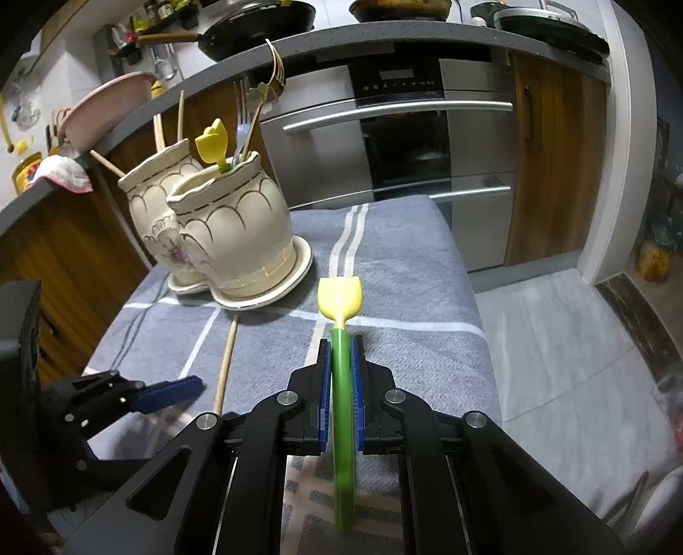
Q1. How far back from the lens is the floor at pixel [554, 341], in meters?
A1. approx. 0.595 m

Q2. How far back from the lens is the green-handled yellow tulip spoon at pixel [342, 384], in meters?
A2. approx. 0.109 m

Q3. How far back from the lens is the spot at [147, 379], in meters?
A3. approx. 0.184 m

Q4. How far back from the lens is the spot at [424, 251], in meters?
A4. approx. 0.233 m

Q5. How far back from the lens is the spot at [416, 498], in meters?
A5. approx. 0.040 m

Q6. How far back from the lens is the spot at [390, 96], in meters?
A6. approx. 0.430 m

